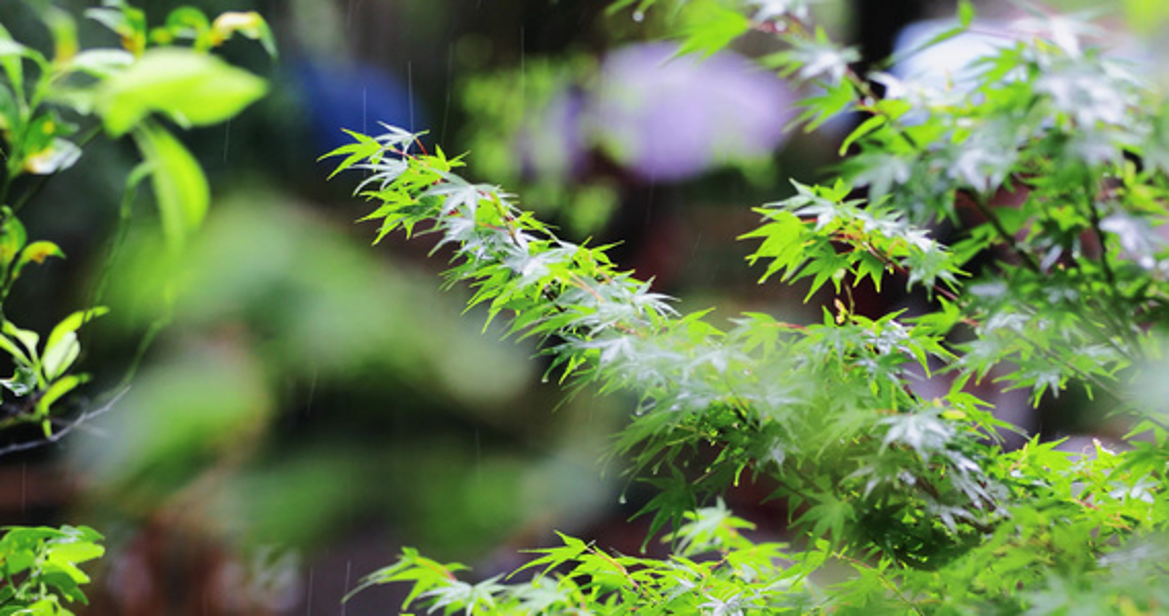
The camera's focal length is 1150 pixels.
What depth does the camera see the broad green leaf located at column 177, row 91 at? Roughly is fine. ~51 cm
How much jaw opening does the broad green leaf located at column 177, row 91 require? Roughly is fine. ~3 cm
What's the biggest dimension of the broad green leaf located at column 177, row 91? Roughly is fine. ~8 cm
